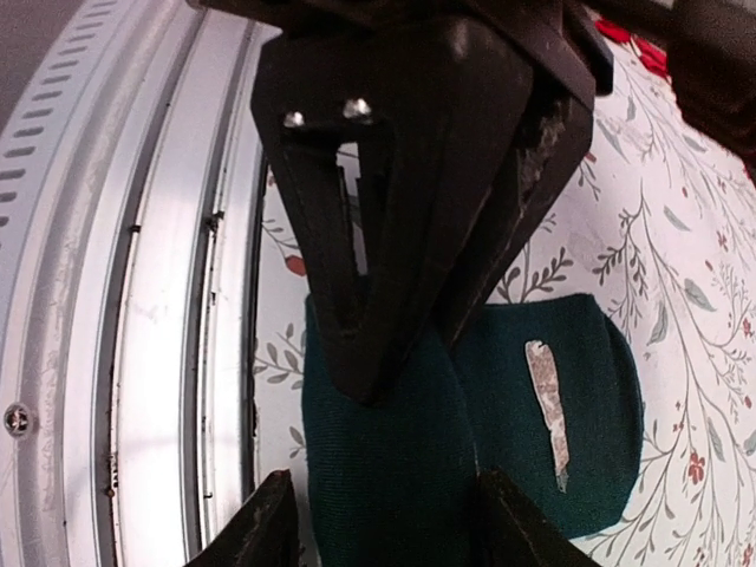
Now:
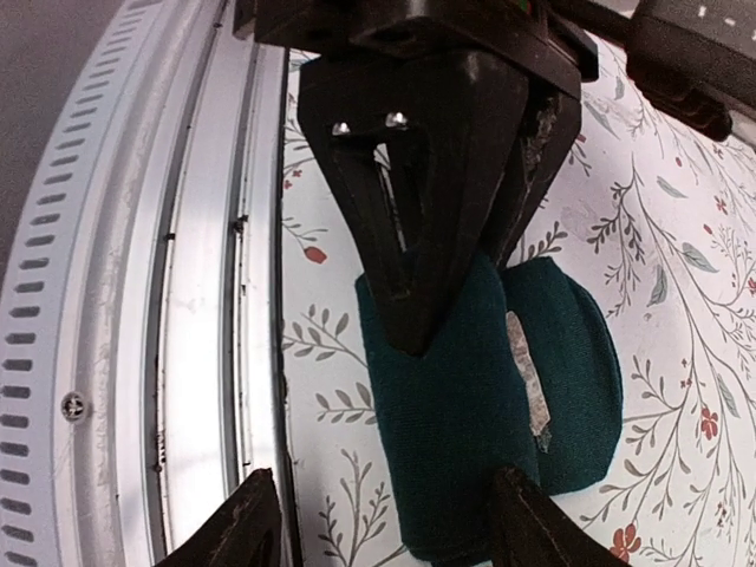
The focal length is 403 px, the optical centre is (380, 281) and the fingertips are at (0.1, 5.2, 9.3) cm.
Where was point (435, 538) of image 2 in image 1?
out of view
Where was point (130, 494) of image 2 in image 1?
[79, 521]
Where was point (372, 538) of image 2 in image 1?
out of view
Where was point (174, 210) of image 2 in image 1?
[142, 199]
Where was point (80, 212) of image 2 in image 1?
[39, 193]
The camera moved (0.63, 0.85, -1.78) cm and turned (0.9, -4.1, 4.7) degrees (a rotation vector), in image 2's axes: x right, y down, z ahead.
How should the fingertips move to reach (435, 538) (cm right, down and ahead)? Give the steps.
Same point in image 1: out of view, so can't triangulate
Estimated depth ≈ 9.1 cm
Right of the camera ≈ 1.5 cm
Down from the camera ≈ 6.8 cm
Offset = (right, down, depth) − fingertips = (1.5, 6.8, 9.1) − (0.1, 5.2, 9.3) = (1.4, 1.6, -0.2) cm
Between the fingers? maybe
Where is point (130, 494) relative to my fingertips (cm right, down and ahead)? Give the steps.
Same point in image 1: (79, 521)
Lens distortion: too large to triangulate
Estimated depth ≈ 10.4 cm
Right of the camera ≈ -8.4 cm
Down from the camera ≈ 7.1 cm
Offset = (right, down, depth) − fingertips = (-8.4, 7.1, 10.4) − (0.1, 5.2, 9.3) = (-8.5, 1.9, 1.1) cm
Between the fingers? no
